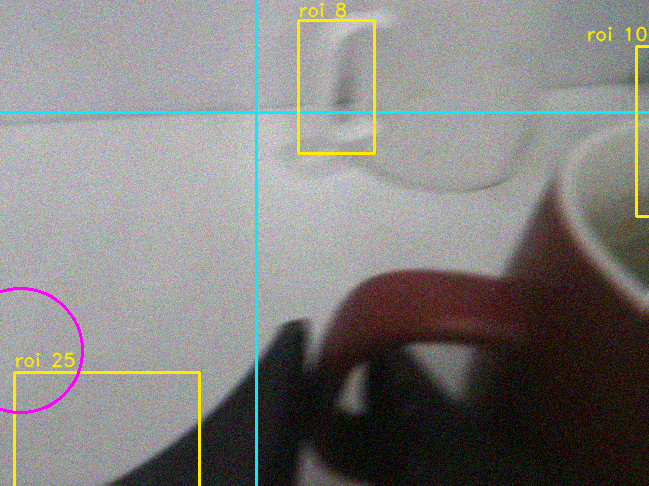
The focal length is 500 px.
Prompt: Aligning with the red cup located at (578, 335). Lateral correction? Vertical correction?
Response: Right by 4 cm; up by 3 cm

